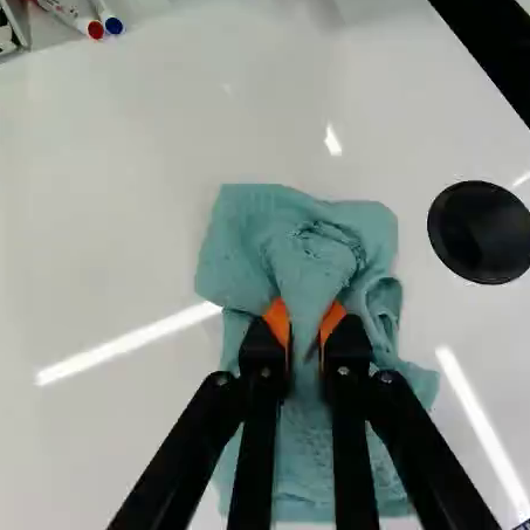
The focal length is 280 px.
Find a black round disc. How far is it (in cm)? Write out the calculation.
Position in the image: (483, 232)
Edges: (441, 192), (523, 273)
Size in pixels = √((523 − 441)² + (273 − 192)²) = 115 px
Real size ≈ 9.1 cm
Depth = focal length × real size ÷ size in pixels = 280 × 9.1 ÷ 115 = 22.2 cm
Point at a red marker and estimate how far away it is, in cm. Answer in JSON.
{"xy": [61, 9], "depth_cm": 27.1}
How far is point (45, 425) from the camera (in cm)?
18.7
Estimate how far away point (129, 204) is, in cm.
23.1
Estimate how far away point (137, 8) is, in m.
0.29
